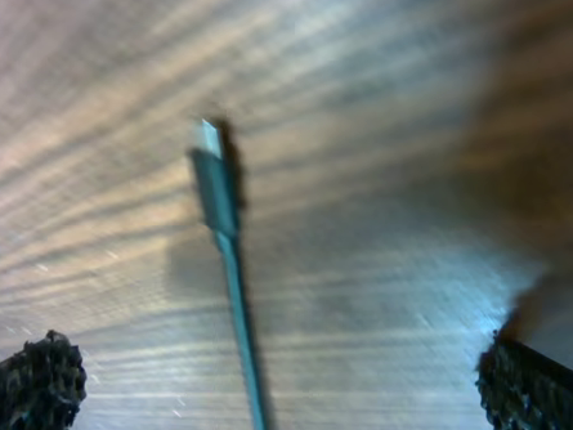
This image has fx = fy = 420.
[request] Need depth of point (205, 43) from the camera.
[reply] 0.092 m
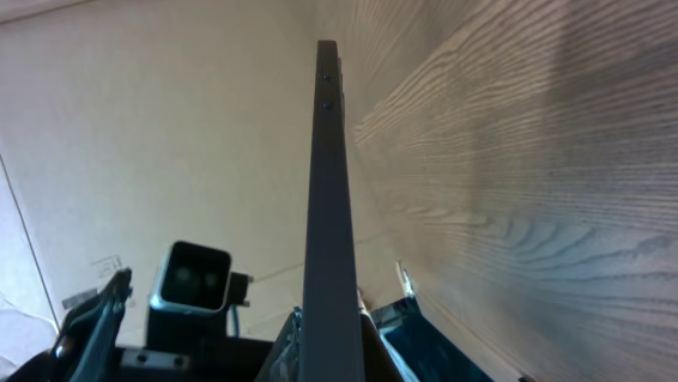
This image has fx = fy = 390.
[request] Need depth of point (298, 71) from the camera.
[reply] 0.829 m
